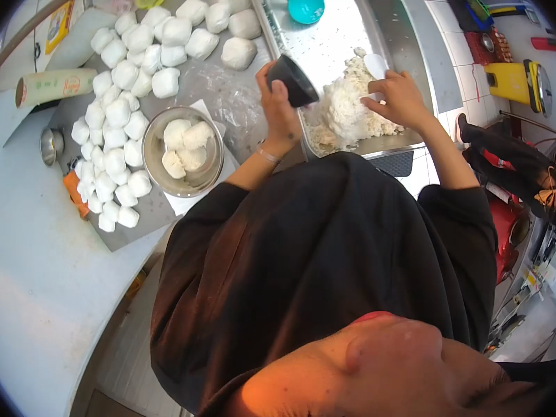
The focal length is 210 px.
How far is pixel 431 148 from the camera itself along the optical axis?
0.27 meters

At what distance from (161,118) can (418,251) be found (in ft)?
1.94

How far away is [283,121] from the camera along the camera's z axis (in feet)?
0.93

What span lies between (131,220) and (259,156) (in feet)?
1.93

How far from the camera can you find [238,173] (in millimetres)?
337

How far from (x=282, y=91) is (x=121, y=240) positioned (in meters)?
0.84

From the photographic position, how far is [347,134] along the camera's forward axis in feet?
1.20

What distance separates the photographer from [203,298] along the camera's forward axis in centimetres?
18.4

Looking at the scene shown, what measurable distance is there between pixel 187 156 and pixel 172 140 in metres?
0.06

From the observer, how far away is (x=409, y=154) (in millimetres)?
834

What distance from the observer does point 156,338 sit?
0.16 m

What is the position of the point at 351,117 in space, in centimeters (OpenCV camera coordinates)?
(13.2, -16.2, 34.1)

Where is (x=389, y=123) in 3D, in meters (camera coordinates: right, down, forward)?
(0.274, -0.208, 0.445)

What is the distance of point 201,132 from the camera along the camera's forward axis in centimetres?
45.2

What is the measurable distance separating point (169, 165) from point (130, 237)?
0.42 metres

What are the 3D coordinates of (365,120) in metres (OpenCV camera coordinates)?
(0.216, -0.218, 0.465)

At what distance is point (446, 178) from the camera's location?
272 mm
